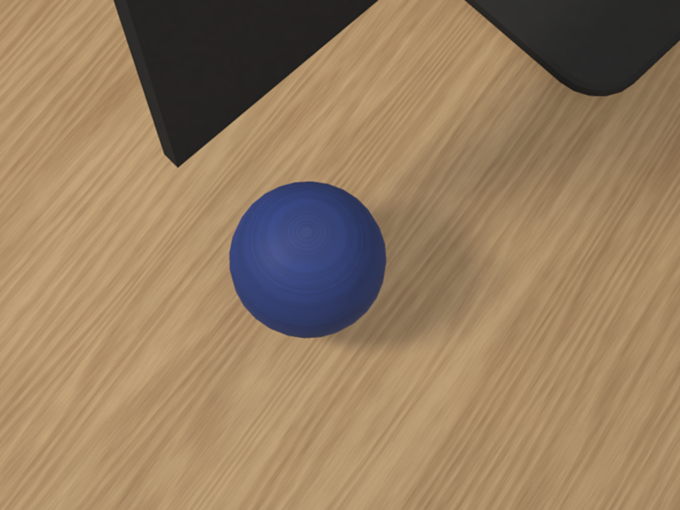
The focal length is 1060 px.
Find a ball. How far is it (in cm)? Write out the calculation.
Location: (307, 259)
Opposite edges: (238, 297), (375, 222)
Apparent size = √((375 - 238)² + (297 - 222)²) = 156 px
True size ≈ 6.4 cm
Distance = focal length × true size / apparent size = 1060 × 6.4 / 156 = 43.5 cm
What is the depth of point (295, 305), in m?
0.424
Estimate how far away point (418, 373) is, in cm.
46.9
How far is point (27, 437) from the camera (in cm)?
45.7
